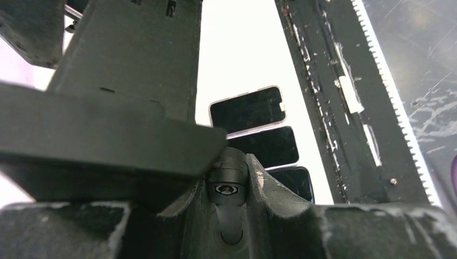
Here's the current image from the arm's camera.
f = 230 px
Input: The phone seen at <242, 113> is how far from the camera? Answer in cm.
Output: 46.0 centimetres
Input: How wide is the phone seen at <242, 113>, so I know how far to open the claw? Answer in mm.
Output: 73 millimetres
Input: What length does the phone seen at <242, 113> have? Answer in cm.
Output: 14.6 centimetres
